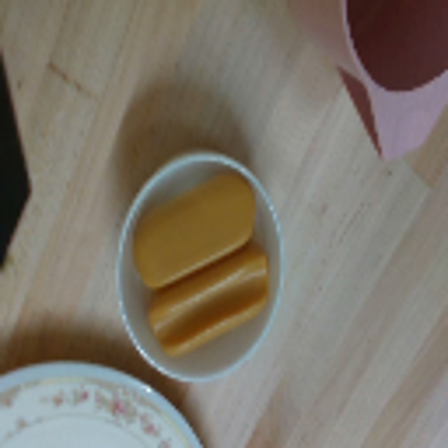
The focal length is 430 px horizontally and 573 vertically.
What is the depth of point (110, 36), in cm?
27.1
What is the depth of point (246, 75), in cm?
28.8
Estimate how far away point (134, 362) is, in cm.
33.3
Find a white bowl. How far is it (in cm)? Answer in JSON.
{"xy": [218, 358], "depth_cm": 29.3}
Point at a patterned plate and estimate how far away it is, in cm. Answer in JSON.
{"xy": [47, 404], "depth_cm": 32.6}
